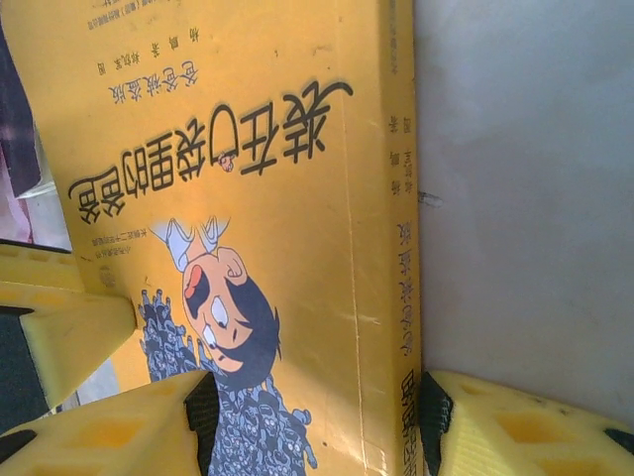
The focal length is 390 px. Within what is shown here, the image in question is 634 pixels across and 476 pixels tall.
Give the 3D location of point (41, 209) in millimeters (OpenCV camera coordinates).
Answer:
(-178, -21, 248)

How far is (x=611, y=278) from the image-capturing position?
65 millimetres

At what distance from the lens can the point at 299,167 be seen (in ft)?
0.280

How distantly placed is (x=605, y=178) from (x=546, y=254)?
1.6 centimetres

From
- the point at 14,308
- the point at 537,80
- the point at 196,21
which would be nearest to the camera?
the point at 537,80

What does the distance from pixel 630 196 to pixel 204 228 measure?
0.097 m

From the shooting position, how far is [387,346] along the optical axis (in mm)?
80

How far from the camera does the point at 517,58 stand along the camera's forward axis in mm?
67

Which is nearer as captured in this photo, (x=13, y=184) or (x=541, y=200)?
(x=541, y=200)

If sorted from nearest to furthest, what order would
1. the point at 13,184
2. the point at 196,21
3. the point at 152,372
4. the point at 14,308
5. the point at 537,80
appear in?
the point at 537,80
the point at 196,21
the point at 14,308
the point at 152,372
the point at 13,184

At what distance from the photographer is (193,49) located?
0.316 feet

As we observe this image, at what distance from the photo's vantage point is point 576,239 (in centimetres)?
6.7

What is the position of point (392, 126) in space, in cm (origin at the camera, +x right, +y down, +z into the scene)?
(1.4, -2.2, 7.4)

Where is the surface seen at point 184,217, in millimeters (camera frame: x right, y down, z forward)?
(-40, -7, 117)

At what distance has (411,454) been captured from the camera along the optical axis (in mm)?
89

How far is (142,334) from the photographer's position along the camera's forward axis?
15.1 centimetres

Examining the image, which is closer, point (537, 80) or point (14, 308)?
point (537, 80)

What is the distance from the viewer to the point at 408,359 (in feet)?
0.276

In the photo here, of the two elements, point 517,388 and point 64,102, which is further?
point 64,102

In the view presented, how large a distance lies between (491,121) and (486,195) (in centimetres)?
1.4

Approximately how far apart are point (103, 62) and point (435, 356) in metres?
0.127

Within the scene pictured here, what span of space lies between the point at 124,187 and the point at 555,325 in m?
0.130
